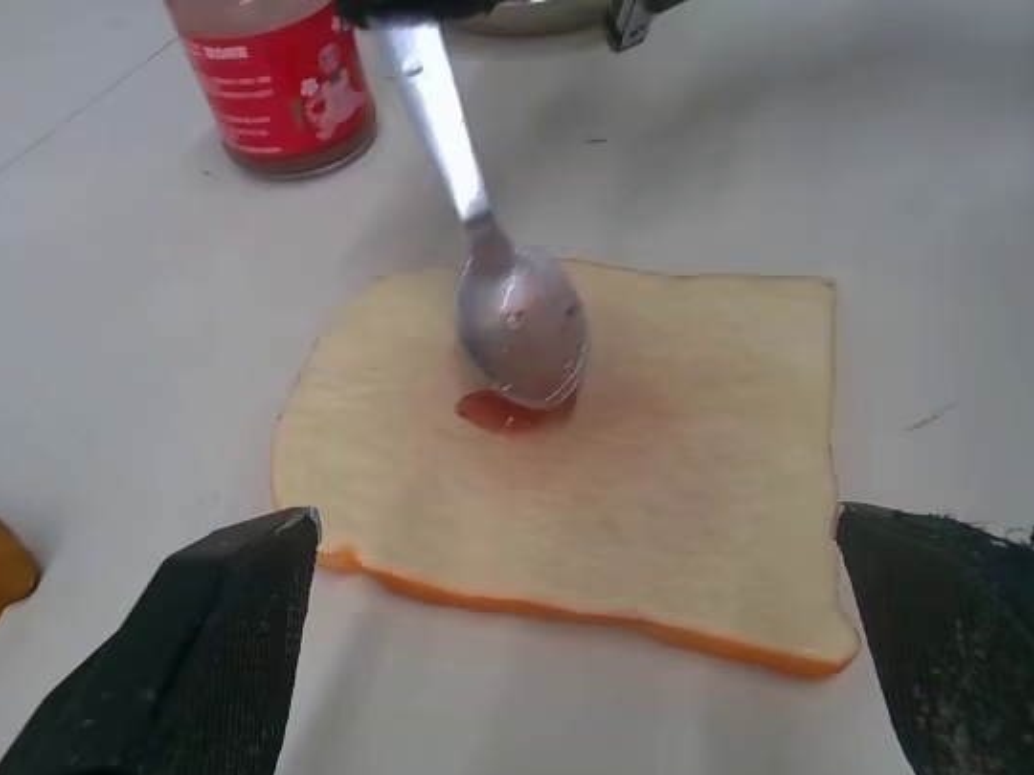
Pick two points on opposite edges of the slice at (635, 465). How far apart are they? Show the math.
Actual span ~ 13.4 cm
Opposite edges: (274, 441), (832, 479)
Apparent span = sqrt((832 - 274)**2 + (479 - 441)**2) = 559 px
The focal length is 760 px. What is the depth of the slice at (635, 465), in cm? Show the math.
Depth = focal length * actual span / apparent span = 760 * 13.4 / 559 = 18.2 cm
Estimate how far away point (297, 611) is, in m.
0.095
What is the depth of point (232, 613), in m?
0.074
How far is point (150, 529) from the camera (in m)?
0.189
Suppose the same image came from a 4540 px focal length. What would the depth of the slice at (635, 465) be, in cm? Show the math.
Depth = focal length * actual span / apparent span = 4540 * 13.4 / 559 = 108.8 cm
